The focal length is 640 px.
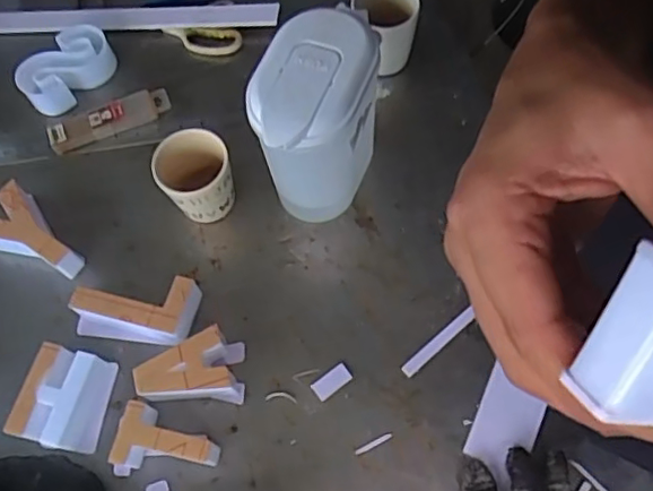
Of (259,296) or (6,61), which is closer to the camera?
(259,296)

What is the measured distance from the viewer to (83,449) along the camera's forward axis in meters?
0.604

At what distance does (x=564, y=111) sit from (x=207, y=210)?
0.509 metres

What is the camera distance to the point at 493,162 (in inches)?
8.00

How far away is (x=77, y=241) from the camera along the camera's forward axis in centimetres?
70.1

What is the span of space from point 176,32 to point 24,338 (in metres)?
0.404

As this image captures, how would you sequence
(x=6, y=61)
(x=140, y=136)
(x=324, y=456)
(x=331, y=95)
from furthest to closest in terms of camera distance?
(x=6, y=61) > (x=140, y=136) > (x=324, y=456) > (x=331, y=95)

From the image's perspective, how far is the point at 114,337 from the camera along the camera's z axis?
656 millimetres

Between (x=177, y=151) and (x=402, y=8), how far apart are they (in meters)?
0.285

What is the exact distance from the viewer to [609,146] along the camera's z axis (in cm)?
19.1

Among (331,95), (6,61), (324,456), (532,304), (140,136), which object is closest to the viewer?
(532,304)

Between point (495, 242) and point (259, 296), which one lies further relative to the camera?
point (259, 296)

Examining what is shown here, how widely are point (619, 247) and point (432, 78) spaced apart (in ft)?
1.784

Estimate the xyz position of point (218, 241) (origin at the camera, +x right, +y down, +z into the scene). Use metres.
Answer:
(-0.115, -0.005, 0.687)

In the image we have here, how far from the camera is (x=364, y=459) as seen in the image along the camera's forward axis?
59.4cm

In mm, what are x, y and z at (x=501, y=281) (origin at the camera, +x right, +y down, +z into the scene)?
(52, 10, 194)

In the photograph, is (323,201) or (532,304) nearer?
(532,304)

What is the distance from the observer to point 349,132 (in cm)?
55.3

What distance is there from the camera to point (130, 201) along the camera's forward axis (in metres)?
0.716

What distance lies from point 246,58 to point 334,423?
0.446 meters

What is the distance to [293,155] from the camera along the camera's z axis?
1.749ft

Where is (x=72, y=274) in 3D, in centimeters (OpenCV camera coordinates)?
(-26.2, 2.8, 66.9)

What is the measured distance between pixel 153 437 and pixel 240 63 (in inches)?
17.46
